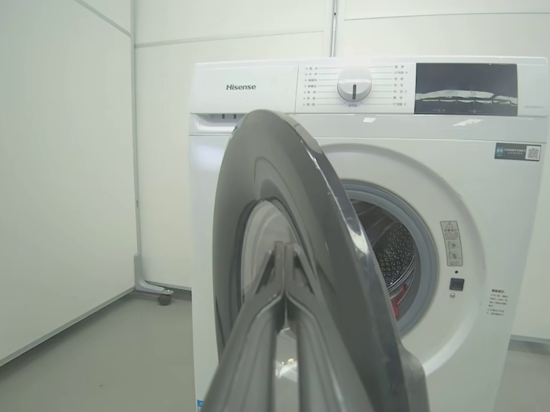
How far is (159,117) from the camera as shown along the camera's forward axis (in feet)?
3.79

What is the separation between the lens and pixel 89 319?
43.57 inches

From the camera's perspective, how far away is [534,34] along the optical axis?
81.7 cm

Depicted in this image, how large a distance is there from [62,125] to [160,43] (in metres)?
0.48

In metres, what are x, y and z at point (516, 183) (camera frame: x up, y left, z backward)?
(0.033, -0.353, -0.394)

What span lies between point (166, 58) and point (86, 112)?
1.190ft

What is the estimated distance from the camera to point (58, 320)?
92.9 cm

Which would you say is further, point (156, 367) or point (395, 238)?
point (156, 367)

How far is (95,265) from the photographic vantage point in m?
1.07

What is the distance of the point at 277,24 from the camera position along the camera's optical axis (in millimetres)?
978

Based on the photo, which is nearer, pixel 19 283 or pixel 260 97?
pixel 260 97

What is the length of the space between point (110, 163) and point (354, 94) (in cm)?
101.6

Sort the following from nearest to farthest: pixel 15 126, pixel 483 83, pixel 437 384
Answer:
pixel 483 83 < pixel 437 384 < pixel 15 126

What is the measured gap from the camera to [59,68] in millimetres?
863

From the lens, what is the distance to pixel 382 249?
1.660ft

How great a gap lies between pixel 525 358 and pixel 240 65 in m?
1.35

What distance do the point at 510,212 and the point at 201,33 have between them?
1.11 metres

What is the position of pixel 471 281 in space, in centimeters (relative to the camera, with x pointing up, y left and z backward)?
(-12.7, -32.8, -44.7)

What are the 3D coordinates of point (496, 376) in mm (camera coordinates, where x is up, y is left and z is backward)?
(-291, -379, -441)

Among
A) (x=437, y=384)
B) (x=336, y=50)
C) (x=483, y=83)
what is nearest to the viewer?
(x=483, y=83)

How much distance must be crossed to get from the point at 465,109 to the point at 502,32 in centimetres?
73.9

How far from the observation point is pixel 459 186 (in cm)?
42.0

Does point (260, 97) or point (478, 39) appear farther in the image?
point (478, 39)
